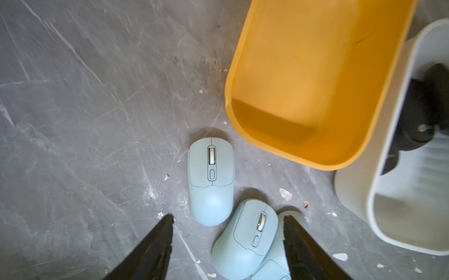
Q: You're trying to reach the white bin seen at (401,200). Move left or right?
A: Right, that's it.
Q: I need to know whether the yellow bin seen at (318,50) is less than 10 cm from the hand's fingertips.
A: No
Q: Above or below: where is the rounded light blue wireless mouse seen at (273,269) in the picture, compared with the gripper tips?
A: In the picture, the rounded light blue wireless mouse seen at (273,269) is below the gripper tips.
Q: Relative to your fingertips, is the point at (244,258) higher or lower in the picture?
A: In the picture, the point at (244,258) appears lower than the fingertips.
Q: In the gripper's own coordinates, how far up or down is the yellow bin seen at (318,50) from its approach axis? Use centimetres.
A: It's 8.8 cm up in the gripper's frame.
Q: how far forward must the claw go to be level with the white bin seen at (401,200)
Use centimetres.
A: It's 11.6 cm.
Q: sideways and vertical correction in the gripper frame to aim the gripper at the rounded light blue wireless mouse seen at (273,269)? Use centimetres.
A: It's 5.9 cm right and 13.9 cm down.
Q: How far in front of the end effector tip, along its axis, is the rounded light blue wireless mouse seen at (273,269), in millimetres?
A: About 41 mm along the axis.
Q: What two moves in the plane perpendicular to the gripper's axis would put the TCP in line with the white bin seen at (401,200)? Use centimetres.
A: Go 27.9 cm right and 11.1 cm down.
